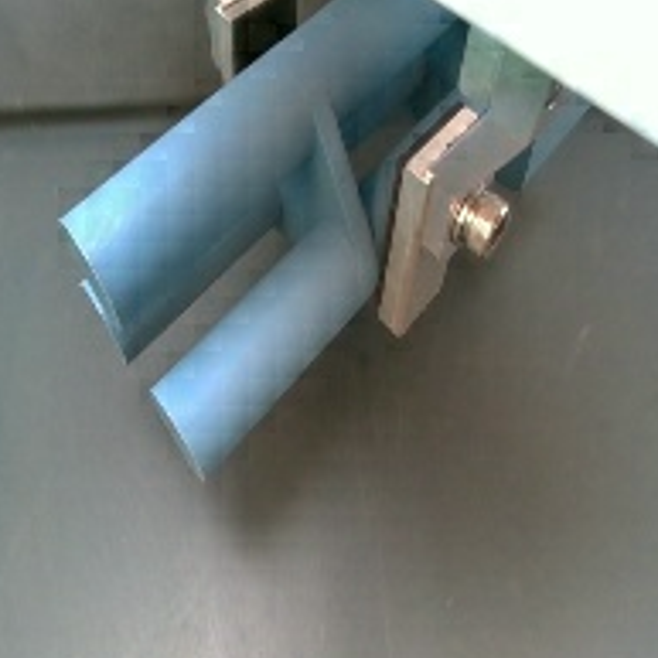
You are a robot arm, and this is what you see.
[request] Identify whichever of the spot at 502,346 and the spot at 339,588 lies farther from the camera.
a: the spot at 502,346 b: the spot at 339,588
[reply] a
[request] Does the gap between the lens and the spot at 407,192 exceed 6 in?
a: Yes b: No
[reply] b
[request] Next, the distance between the spot at 461,223 and the spot at 56,444.
a: 5.3 in b: 2.0 in c: 8.5 in d: 3.3 in
[reply] a
[request] How much distance separates the camera from the spot at 461,223?
a: 2.4 in b: 4.5 in
[reply] b
[request] Estimate how far the spot at 339,588 lies from the spot at 455,407 in the physical scene.
a: 2.2 in b: 0.7 in c: 1.2 in d: 4.1 in
[reply] a
